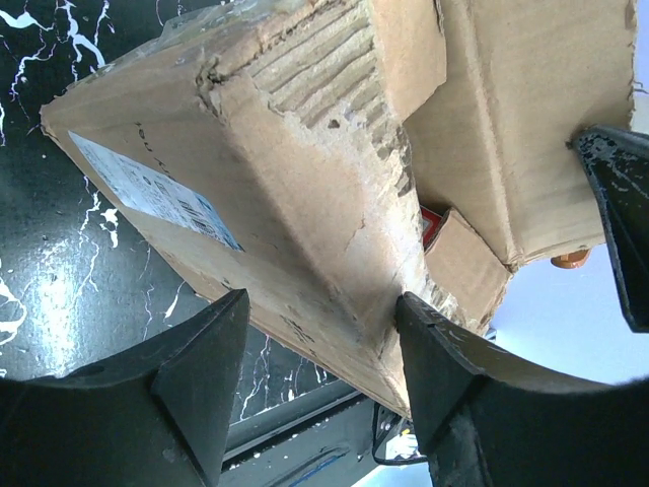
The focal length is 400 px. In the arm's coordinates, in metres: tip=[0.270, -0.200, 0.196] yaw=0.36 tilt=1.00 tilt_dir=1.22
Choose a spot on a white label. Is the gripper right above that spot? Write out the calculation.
White label: at (145, 190)
Where the gripper would land: (320, 298)
Error right in the picture ≈ -0.035 m
Error up in the picture ≈ 0.038 m
Picture right, in the arm's axes = (cos(yaw), sin(yaw)) = (cos(0.36), sin(0.36)) = (0.936, 0.352)
Picture up, in the arm's axes = (-sin(yaw), cos(yaw)) = (-0.352, 0.936)
Move = error right × picture right + error up × picture up = -0.035 × (0.936, 0.352) + 0.038 × (-0.352, 0.936) = (-0.046, 0.023) m
Target = tip + move = (0.270, -0.200) + (-0.046, 0.023) = (0.224, -0.177) m
Length of the move = √((-0.046)² + 0.023²) = 0.051 m
Lined up (within 0.02 m)? 0.051 ≥ 0.02, so no
